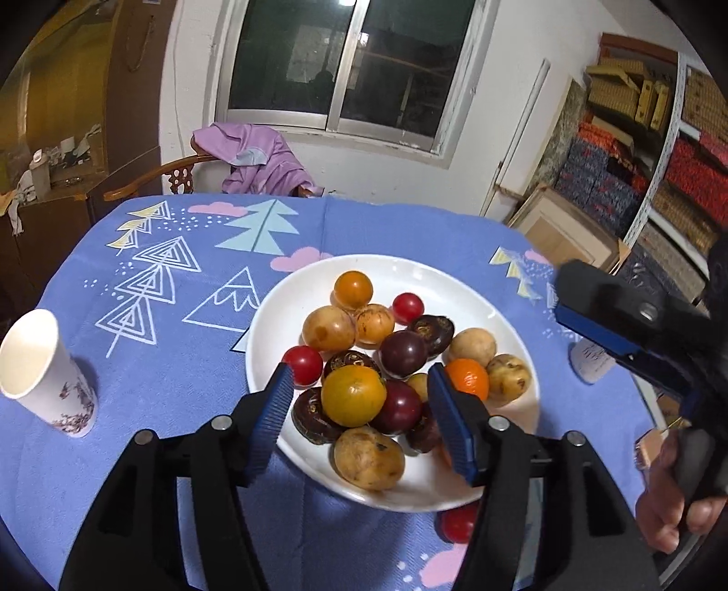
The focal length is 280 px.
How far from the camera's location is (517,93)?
92.7cm

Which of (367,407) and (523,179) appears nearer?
(367,407)

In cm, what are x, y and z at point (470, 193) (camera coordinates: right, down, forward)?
(58.8, -56.6, 133.3)

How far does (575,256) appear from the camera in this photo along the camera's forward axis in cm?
96.8

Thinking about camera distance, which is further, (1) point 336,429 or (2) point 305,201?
(2) point 305,201

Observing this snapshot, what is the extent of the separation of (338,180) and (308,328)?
1160 mm

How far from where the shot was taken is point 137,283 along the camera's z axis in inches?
9.50

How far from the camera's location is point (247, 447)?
70 millimetres

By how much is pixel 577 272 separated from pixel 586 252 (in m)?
1.26

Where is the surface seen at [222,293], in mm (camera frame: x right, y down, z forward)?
(-141, -6, 263)

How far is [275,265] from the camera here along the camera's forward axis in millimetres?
310

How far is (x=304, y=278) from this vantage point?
263 millimetres

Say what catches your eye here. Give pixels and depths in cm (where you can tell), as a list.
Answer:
- dark purple plum (403,353): 20.9 cm
- yellow-orange fruit (352,396): 14.8 cm
- red cherry tomato (460,523): 12.9 cm
- white paper cup (43,373)
- white plate (456,282): 30.7 cm
- purple garment (255,159): 79.5 cm

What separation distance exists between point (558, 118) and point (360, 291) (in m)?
1.58

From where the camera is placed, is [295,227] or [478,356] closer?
[478,356]

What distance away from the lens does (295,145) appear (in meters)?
1.08

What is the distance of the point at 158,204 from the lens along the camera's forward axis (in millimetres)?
358

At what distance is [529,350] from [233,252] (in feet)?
1.27
